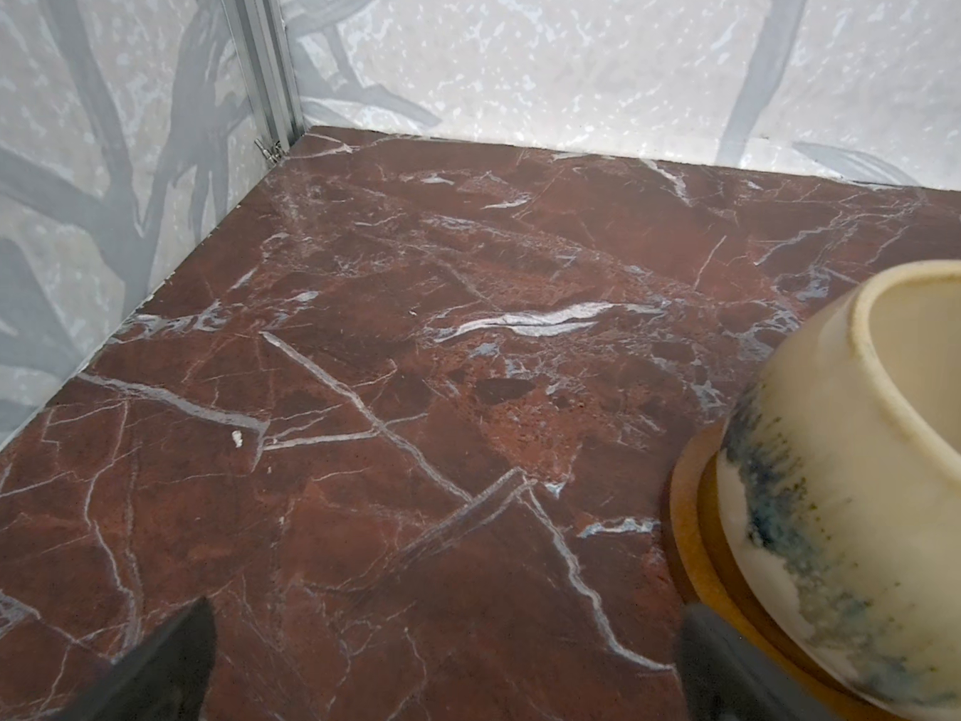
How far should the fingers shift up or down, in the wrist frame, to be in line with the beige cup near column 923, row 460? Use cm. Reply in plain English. According to the wrist camera, the beige cup sits relative to the claw's center line at 3.1 cm up.
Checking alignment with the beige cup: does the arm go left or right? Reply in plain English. To reach the beige cup, the hand has to go right.
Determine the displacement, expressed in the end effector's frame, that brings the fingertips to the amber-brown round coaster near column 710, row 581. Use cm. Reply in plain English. Using the gripper's own axes, the move from the fingertips to the amber-brown round coaster near column 710, row 581 is 9.0 cm right, 4.6 cm down and 5.0 cm forward.
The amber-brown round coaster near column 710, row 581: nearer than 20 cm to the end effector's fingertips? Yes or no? Yes
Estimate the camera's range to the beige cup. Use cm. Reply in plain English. In this image, the depth of the beige cup is roughly 9.1 cm.
